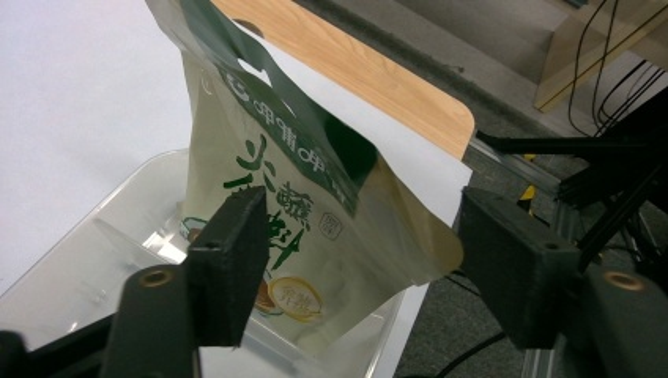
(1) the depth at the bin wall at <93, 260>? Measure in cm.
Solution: 18.2
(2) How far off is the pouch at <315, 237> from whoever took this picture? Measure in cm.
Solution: 14.4
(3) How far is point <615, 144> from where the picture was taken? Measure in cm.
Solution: 92.0
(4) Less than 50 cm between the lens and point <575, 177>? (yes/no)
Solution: No
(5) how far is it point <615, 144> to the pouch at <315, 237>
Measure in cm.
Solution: 110.3
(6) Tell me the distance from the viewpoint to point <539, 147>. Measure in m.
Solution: 1.074
